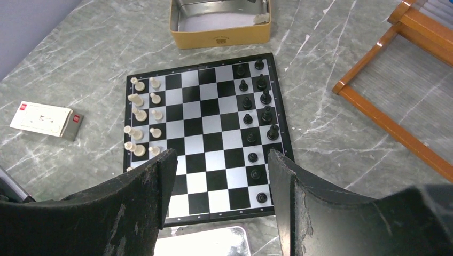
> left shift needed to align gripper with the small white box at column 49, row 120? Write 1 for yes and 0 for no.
1
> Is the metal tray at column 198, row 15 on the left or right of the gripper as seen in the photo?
Left
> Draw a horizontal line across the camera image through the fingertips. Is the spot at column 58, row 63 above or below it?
Above
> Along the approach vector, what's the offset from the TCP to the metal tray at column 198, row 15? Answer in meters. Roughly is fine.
0.42 m
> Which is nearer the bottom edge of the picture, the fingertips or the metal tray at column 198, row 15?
The fingertips
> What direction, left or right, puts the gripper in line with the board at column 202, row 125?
Left
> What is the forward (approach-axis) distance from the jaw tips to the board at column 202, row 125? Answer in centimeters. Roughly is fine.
18 cm
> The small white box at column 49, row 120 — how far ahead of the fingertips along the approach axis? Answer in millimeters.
193 mm
